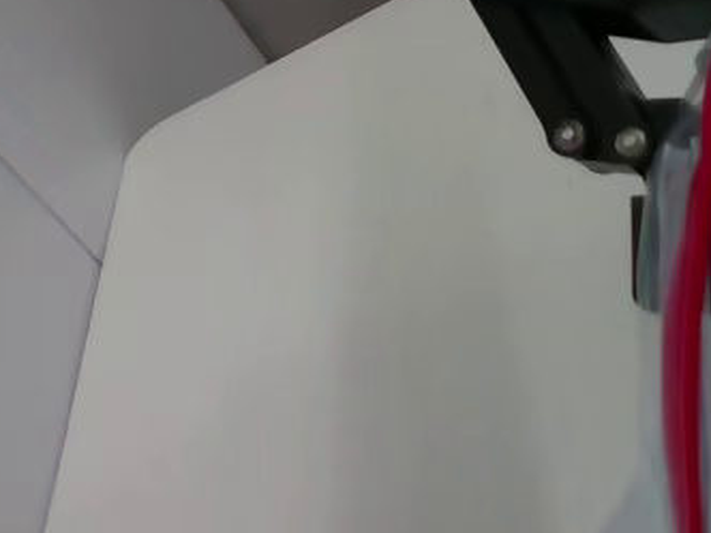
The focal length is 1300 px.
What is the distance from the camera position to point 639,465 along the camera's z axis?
424mm

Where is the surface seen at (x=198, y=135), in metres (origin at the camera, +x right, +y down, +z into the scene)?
(-0.092, -0.076, 0.757)

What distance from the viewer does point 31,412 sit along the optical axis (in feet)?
2.003

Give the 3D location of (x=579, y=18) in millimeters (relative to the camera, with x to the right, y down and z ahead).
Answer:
(34, -37, 195)

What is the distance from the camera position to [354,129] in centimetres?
66.1

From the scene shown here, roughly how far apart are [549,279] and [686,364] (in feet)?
1.086

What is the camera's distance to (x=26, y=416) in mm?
606

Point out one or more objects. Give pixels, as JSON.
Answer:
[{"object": "zipper", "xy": [697, 474]}]

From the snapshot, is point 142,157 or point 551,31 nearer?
point 551,31

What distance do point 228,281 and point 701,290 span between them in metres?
0.472

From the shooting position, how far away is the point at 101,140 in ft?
2.525

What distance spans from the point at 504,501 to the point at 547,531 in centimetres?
2.2

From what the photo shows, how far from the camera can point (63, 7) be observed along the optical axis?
2.604 feet

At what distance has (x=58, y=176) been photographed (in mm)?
710

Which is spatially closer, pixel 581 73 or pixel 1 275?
pixel 581 73

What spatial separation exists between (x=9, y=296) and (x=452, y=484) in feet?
0.878

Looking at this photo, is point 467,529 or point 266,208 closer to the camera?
point 467,529

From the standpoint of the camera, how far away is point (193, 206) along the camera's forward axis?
2.308 feet
